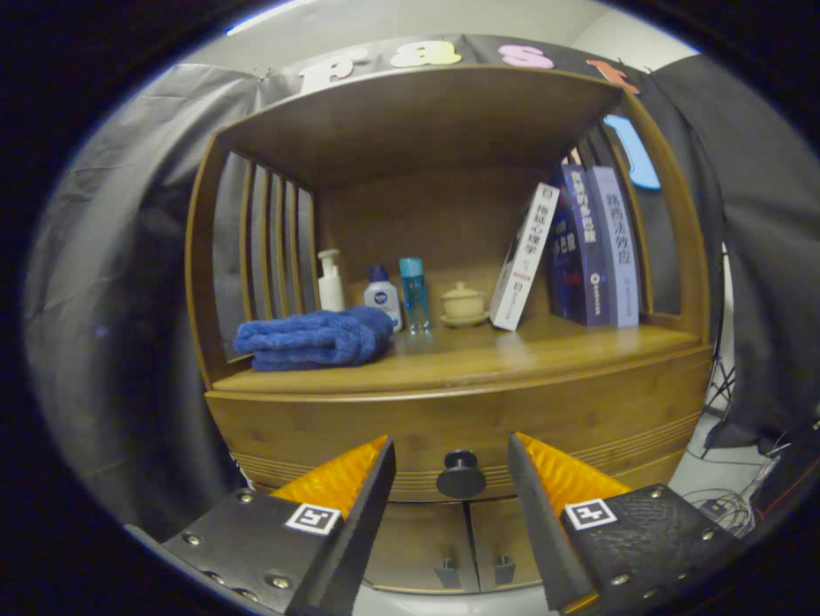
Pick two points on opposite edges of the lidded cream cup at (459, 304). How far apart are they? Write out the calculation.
True span ≈ 7.2 cm
Edge pixels: (442, 304), (486, 304)
Span in the image = 486 - 442 = 44 px
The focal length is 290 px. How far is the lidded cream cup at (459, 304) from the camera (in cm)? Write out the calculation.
Depth = focal length × true span / span in the image = 290 × 7.2 / 44 = 47.5 cm
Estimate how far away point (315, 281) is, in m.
0.520
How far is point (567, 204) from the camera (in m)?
0.346
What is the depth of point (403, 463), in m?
0.223
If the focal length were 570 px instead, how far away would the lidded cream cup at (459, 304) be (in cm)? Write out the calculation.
Depth = focal length × true span / span in the image = 570 × 7.2 / 44 = 93.3 cm
